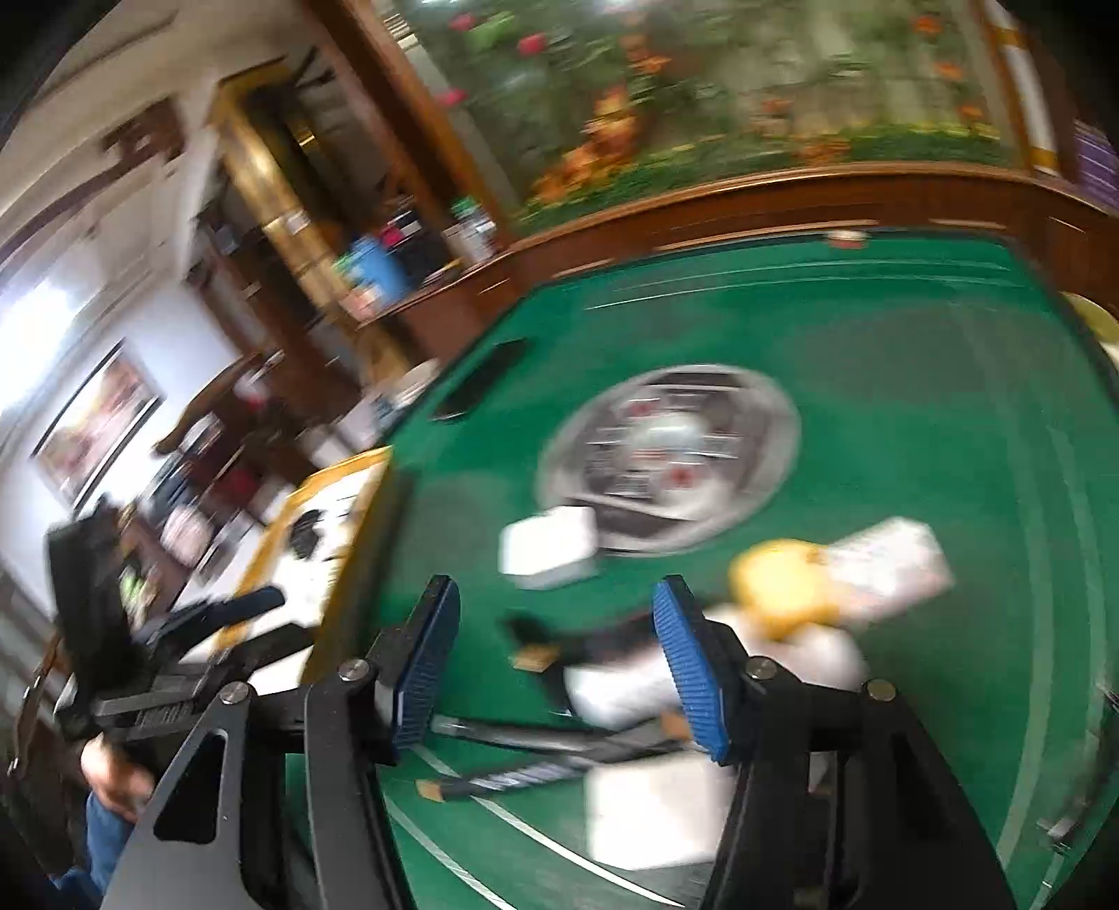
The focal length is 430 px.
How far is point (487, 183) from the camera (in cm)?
129.6
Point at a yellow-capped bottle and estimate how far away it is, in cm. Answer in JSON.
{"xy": [782, 581], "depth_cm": 15.8}
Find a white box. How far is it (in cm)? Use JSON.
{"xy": [657, 812], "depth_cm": 12.3}
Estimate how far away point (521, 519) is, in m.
0.320
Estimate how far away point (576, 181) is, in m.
1.172
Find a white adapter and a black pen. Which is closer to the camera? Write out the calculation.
White adapter: pixel (550, 547), depth ≈ 25.0 cm
Black pen: pixel (531, 734), depth ≈ 18.2 cm
Depths: 18.2 < 25.0
Answer: black pen
